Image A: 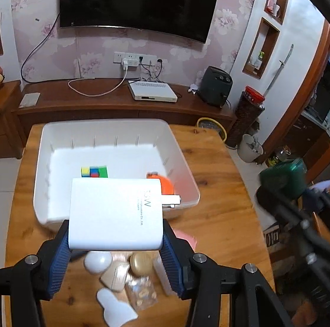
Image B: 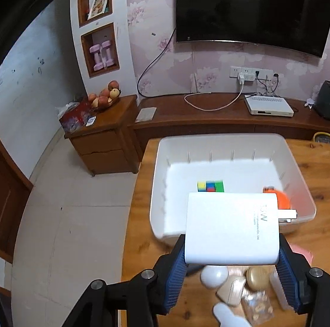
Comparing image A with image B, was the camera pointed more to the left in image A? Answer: no
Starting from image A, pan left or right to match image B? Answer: left
